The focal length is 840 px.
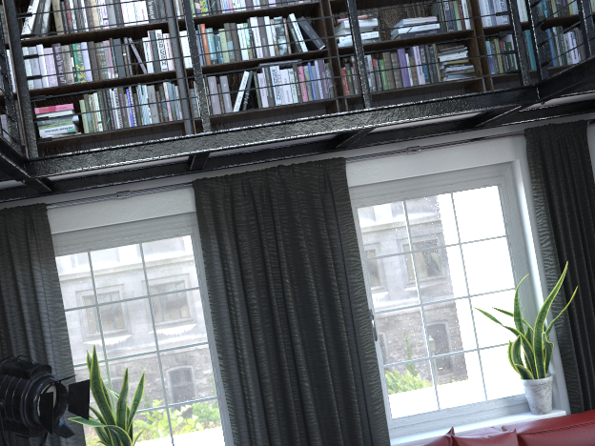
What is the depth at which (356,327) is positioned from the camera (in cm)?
507

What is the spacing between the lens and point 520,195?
5508 millimetres

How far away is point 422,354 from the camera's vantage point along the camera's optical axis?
542cm

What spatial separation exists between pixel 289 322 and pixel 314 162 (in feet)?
3.20

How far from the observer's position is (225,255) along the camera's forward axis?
497cm

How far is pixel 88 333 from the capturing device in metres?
5.07

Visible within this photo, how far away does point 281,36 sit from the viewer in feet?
16.2

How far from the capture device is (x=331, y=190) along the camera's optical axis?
5.13 m

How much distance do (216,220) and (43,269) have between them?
1.04 metres

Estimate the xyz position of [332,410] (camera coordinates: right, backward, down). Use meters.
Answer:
(0.21, -5.02, 1.11)

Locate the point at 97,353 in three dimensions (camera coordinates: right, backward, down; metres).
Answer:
(-1.22, -5.08, 0.79)

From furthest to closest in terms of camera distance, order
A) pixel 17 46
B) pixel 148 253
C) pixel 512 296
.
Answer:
pixel 512 296 → pixel 148 253 → pixel 17 46

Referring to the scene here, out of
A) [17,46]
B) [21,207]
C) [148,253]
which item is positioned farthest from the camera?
[148,253]

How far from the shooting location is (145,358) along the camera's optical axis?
512 centimetres

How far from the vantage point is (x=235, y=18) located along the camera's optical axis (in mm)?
4999

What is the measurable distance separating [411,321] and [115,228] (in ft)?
6.40

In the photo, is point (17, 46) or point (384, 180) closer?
point (17, 46)

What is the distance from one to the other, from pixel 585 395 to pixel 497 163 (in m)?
1.55

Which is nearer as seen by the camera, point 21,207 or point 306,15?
point 21,207

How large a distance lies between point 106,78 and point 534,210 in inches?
109

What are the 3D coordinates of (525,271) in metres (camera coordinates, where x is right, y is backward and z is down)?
(1.47, -5.55, 0.31)

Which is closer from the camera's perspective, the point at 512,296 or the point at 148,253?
the point at 148,253

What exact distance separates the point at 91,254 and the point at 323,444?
1.81 meters
